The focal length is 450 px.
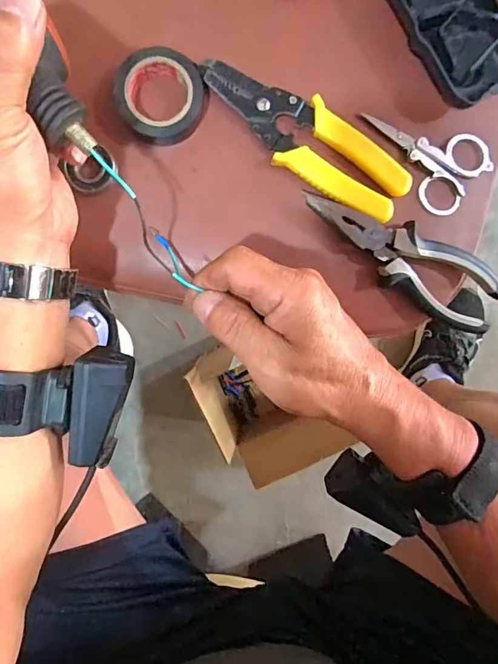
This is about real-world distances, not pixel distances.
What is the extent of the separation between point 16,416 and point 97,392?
0.044 metres

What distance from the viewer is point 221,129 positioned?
1.026ft

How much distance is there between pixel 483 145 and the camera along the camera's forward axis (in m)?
0.317

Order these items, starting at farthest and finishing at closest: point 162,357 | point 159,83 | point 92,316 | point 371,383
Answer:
point 162,357 → point 92,316 → point 159,83 → point 371,383

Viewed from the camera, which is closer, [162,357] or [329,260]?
[329,260]

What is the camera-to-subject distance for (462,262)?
31.8 centimetres

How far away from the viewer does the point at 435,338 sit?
0.718 meters

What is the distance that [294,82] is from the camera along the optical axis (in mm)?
311

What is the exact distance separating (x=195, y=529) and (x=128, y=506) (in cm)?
44.7

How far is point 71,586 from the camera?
0.386 metres

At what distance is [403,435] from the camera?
25.8cm

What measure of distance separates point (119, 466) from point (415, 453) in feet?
2.115

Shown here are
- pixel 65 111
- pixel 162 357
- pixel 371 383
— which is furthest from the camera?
pixel 162 357

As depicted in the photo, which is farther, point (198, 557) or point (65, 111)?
point (198, 557)

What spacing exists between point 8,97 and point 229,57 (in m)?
0.165

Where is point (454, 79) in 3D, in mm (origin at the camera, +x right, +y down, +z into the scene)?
(138, -170, 306)

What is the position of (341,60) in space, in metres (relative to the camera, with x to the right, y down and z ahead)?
(0.064, -0.186, 0.310)

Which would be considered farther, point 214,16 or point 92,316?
point 92,316

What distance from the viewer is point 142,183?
0.315 m

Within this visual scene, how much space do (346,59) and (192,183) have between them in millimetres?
135

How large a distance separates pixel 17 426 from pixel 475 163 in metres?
0.340

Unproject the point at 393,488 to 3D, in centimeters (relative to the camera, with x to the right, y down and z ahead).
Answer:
(9.4, 10.1, 29.4)

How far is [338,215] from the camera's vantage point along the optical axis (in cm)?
30.4
